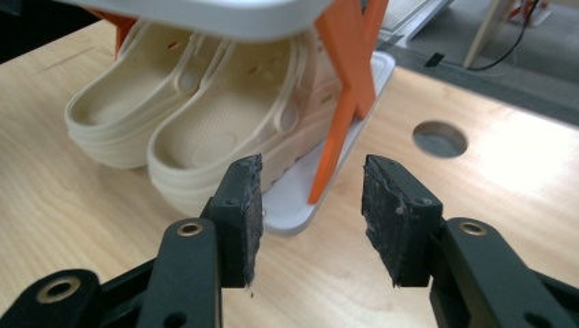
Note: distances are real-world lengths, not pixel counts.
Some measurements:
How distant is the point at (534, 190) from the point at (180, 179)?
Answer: ~278 mm
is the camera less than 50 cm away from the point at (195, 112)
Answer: yep
